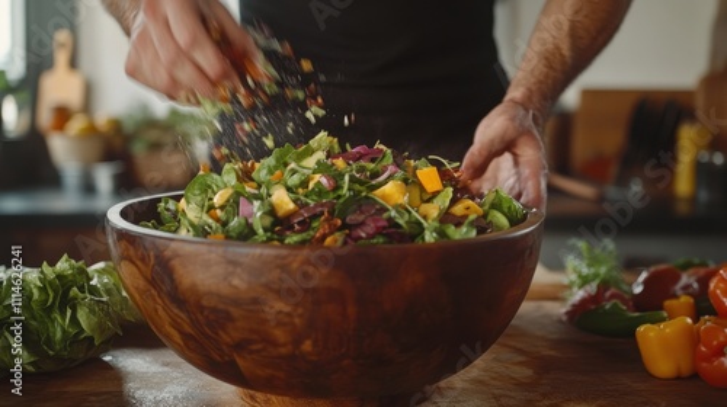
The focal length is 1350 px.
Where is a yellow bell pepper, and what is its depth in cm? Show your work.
Pixel: (668, 348)
Edges: (659, 324), (679, 377)
Span in the image = √((679 − 659)² + (377 − 324)²) = 57 px
Physical span ≈ 5.4 cm
Depth = focal length × physical span ÷ span in the image = 1350 × 5.4 ÷ 57 = 127.9 cm
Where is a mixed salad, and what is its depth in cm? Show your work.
Pixel: (336, 199)
Edges: (162, 199), (525, 211)
Span in the image = √((525 − 162)² + (211 − 199)²) = 363 px
Physical span ≈ 32.4 cm
Depth = focal length × physical span ÷ span in the image = 1350 × 32.4 ÷ 363 = 120.5 cm
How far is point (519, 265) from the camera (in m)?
1.160
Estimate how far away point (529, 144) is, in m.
1.528
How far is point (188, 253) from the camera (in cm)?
110.1
